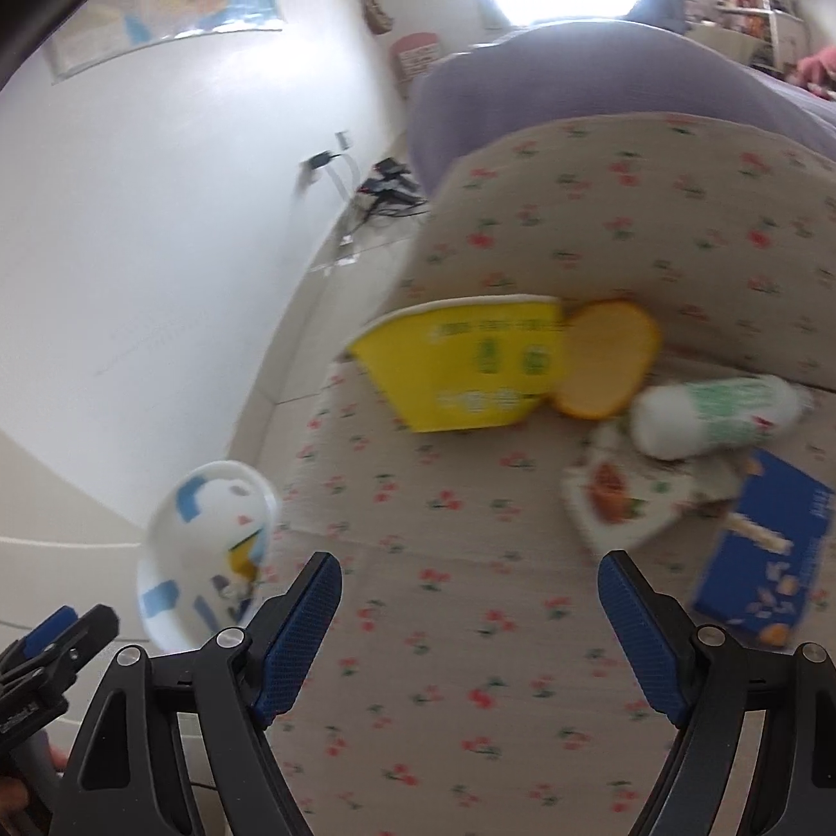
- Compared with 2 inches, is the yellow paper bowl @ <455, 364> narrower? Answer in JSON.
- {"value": false}
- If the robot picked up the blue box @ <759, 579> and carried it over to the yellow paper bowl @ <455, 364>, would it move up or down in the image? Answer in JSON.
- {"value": "up"}
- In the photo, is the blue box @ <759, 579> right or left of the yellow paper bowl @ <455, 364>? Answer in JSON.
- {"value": "right"}
